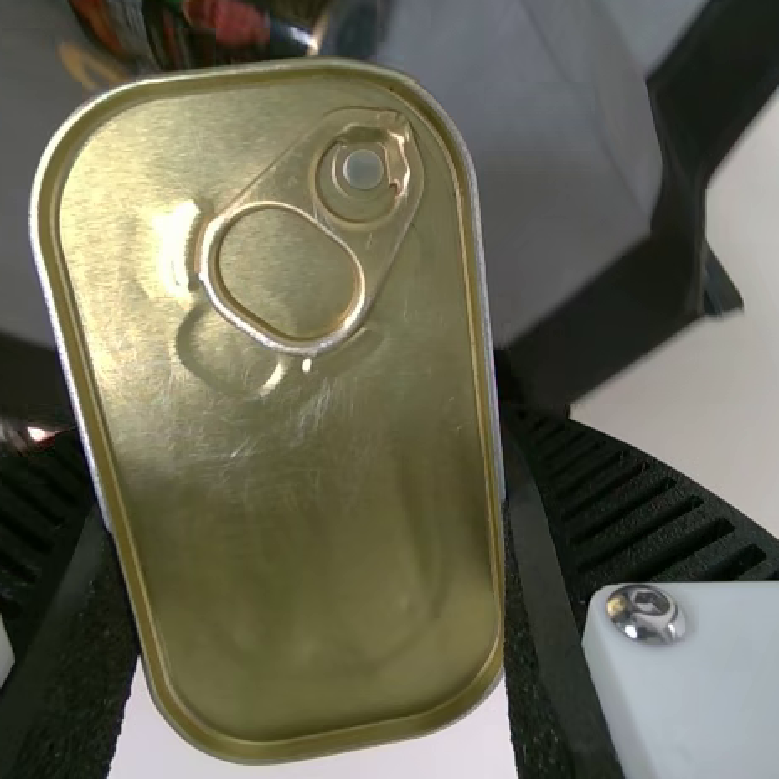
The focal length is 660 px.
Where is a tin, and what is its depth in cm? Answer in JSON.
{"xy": [327, 578], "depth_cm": 9.0}
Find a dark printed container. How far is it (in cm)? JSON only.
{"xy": [228, 9], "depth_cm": 24.3}
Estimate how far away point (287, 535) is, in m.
0.089
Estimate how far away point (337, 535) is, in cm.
8.9
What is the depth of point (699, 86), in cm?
13.3
